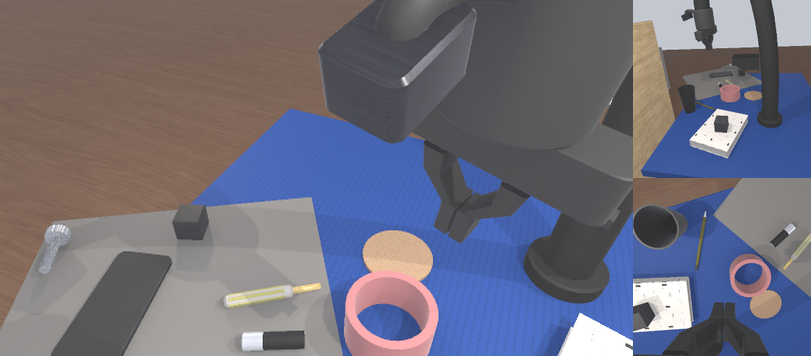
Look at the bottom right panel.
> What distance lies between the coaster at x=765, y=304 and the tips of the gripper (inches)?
12.0 in.
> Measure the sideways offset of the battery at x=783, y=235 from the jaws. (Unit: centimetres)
11.6 cm right.
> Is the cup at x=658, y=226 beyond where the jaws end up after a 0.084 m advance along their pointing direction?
Yes.
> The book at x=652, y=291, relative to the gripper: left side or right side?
Left.
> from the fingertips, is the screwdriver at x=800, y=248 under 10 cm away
No.
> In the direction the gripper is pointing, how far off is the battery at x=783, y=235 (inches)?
9.2 in.
